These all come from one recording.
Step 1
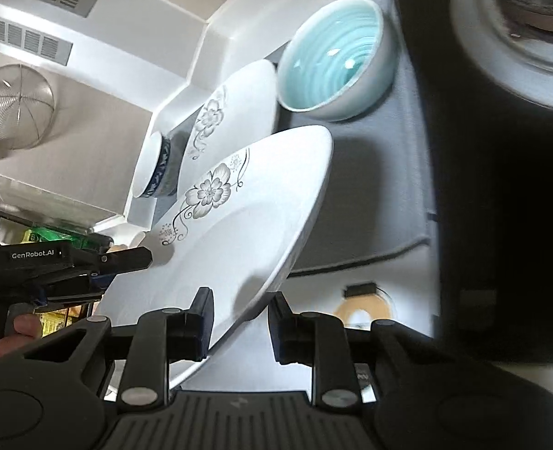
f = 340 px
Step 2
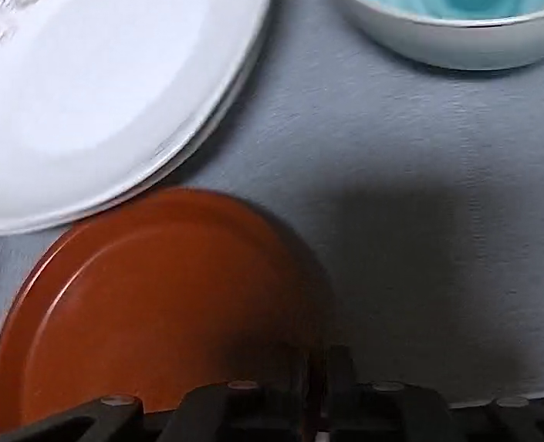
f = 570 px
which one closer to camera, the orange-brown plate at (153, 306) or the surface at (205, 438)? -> surface at (205, 438)
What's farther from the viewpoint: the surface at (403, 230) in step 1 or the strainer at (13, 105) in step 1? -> strainer at (13, 105) in step 1
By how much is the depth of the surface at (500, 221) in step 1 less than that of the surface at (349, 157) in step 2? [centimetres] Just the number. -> 5.4
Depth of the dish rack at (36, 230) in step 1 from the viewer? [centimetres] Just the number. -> 77.3
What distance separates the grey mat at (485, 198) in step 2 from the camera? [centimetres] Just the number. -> 17.9
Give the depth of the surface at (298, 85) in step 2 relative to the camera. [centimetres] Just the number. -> 22.1
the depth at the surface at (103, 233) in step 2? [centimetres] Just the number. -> 19.6
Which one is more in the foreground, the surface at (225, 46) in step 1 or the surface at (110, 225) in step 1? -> surface at (225, 46) in step 1
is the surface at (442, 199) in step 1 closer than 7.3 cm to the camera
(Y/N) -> N
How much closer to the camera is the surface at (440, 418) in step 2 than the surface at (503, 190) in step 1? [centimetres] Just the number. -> 6.6
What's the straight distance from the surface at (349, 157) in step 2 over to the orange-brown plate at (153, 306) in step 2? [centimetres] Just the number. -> 8.5
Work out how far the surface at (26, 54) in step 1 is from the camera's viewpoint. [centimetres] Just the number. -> 44.3
